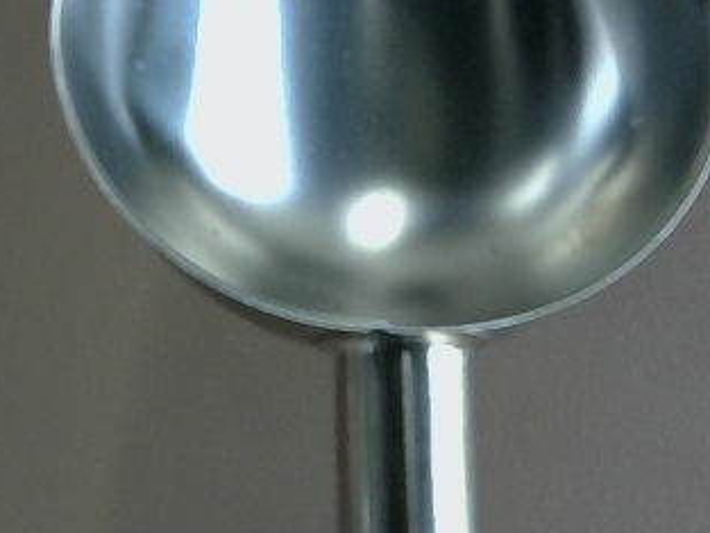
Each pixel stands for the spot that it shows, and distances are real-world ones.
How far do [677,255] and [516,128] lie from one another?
172 millimetres

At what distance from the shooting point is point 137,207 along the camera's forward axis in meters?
0.135

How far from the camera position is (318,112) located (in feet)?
0.491

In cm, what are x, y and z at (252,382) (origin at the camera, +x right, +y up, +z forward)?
(-3.0, -3.3, 30.3)

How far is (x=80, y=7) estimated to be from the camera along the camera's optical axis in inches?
5.70

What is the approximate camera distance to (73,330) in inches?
12.04

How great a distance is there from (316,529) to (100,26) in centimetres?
18.8

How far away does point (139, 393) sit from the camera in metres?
0.303

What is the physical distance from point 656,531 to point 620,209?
7.10 inches

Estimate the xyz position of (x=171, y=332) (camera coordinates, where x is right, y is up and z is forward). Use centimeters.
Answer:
(-5.4, -1.9, 30.5)

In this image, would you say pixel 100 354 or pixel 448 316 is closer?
pixel 448 316

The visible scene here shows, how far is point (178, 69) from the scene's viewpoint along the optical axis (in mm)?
147

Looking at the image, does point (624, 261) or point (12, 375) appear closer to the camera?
point (624, 261)

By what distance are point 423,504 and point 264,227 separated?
5.4 centimetres

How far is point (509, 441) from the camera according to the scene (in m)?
0.299

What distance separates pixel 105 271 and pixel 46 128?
0.048 meters

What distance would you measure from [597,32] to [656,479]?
0.180 metres

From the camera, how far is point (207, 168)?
14.3 centimetres

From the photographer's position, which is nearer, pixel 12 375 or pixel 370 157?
pixel 370 157

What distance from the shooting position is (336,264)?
0.143 meters

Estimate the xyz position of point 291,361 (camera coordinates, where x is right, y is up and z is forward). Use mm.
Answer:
(-18, -27, 303)
